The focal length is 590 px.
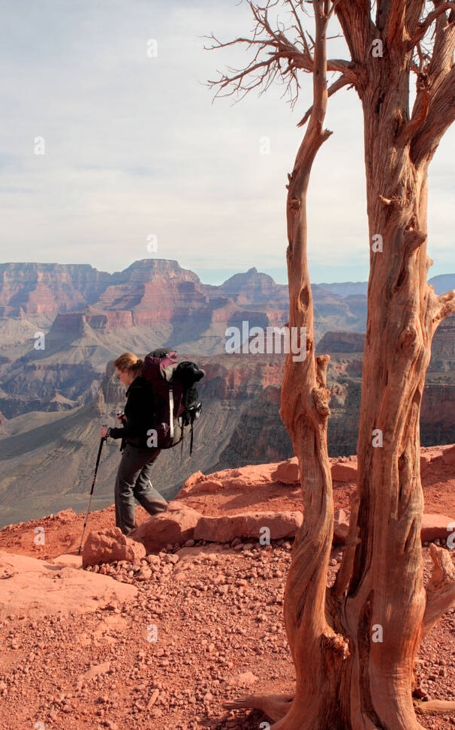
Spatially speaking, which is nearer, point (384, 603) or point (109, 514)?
point (384, 603)

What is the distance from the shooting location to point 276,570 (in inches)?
247

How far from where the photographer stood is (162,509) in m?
7.88

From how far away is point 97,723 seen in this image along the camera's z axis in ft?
13.8

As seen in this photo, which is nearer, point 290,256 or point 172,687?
point 290,256

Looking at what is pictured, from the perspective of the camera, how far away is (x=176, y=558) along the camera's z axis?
680 cm

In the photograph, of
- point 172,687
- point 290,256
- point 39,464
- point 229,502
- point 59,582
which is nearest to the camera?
point 290,256

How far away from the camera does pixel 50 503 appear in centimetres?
5568

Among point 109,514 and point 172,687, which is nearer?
point 172,687

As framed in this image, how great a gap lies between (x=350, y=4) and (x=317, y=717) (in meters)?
4.46

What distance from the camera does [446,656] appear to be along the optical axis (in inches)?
181

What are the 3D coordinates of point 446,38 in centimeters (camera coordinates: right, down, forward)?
(139, -207, 368)

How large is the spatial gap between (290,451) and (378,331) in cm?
5532

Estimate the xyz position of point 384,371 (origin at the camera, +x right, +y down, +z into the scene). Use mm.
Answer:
(975, 39, 3566)

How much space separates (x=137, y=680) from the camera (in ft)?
15.3

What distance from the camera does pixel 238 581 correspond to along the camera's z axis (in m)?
6.12

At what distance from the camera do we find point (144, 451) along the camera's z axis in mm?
7108

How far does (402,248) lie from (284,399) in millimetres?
1152

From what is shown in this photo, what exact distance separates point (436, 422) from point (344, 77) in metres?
45.7

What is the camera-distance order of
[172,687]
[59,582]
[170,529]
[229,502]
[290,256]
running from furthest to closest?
[229,502]
[170,529]
[59,582]
[172,687]
[290,256]

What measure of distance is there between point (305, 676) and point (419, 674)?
134cm

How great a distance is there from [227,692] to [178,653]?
66cm

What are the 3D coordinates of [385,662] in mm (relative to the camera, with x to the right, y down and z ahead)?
(980, 1849, 3533)
